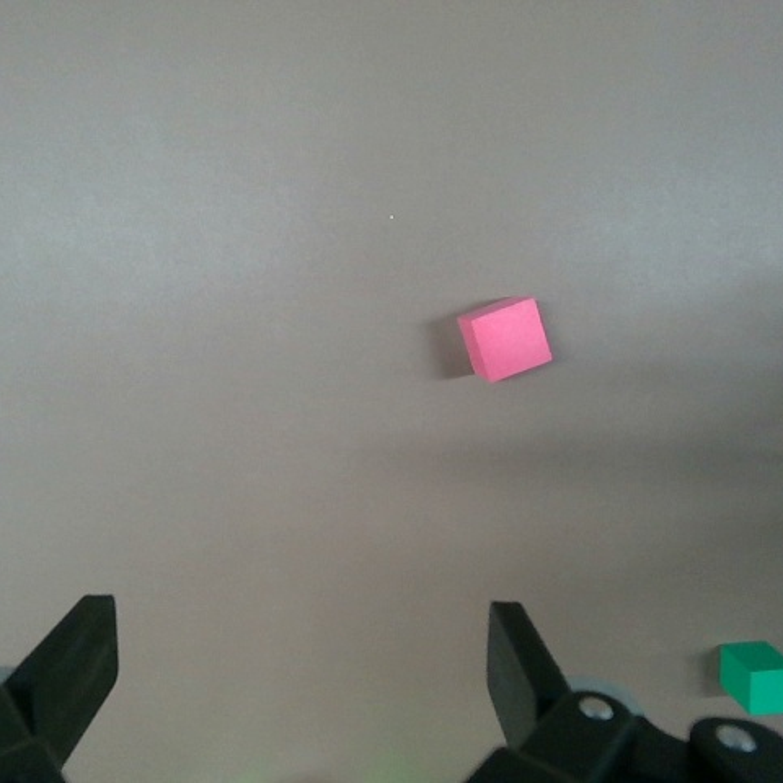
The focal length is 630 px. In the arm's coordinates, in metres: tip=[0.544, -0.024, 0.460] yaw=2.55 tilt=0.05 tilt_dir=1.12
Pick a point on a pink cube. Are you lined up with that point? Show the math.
Pink cube: pixel (506, 341)
Spot straight below the gripper: (329, 399)
Offset right in the image ≈ 0.158 m
Offset up in the image ≈ 0.055 m
Image right, in the arm's axes = (cos(yaw), sin(yaw)) = (cos(2.55), sin(2.55)) = (-0.830, 0.558)
Image up, in the arm's axes = (-sin(yaw), cos(yaw)) = (-0.558, -0.830)
Move = offset right * image right + offset up * image up = 0.158 * (-0.830, 0.558) + 0.055 * (-0.558, -0.830) = (-0.162, 0.043) m
Target = tip + move = (0.544, -0.024) + (-0.162, 0.043) = (0.382, 0.019) m
Distance to move = sqrt((-0.162)^2 + 0.043^2) = 0.168 m
Lined up (within 0.02 m)? 0.168 >= 0.02, so no
